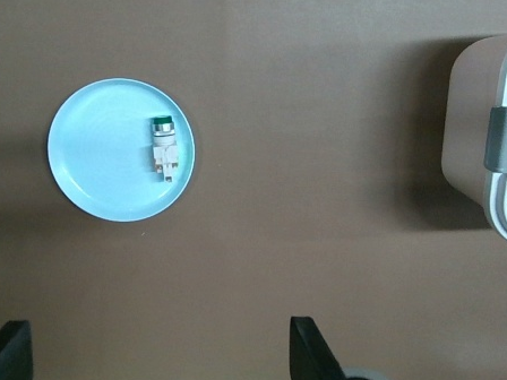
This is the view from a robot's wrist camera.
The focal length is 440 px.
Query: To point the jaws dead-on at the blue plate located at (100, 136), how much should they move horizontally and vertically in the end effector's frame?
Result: left by 107 mm; up by 61 mm
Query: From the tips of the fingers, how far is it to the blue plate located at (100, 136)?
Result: 426 mm
